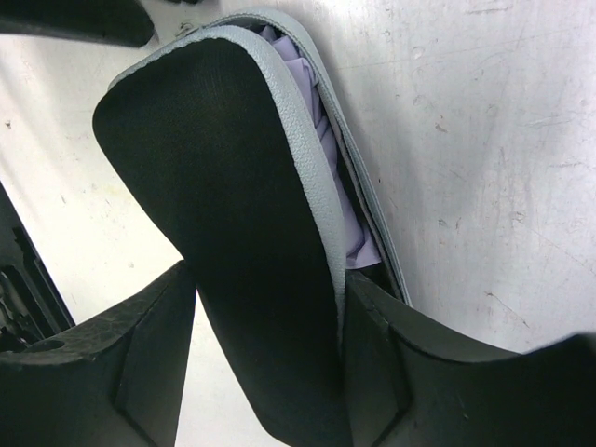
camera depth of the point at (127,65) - 0.170 meters
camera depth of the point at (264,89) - 0.097 meters
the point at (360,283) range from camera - 0.120 meters
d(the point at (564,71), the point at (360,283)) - 0.083 meters
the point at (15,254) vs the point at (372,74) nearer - The point at (372,74)
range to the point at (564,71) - 0.118 meters
